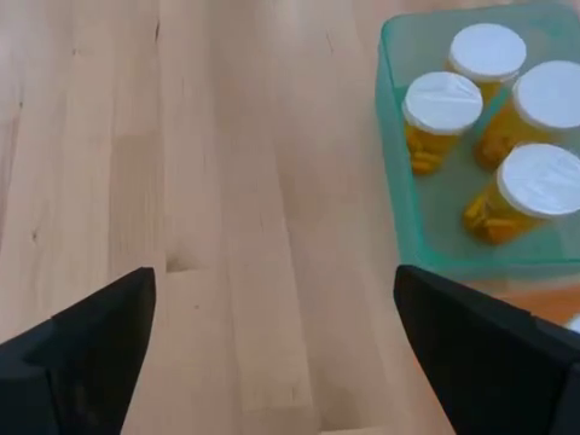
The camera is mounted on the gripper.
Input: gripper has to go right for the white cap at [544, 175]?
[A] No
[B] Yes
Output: [B]
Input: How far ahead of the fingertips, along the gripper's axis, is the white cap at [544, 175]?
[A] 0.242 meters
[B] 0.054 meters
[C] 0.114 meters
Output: [C]
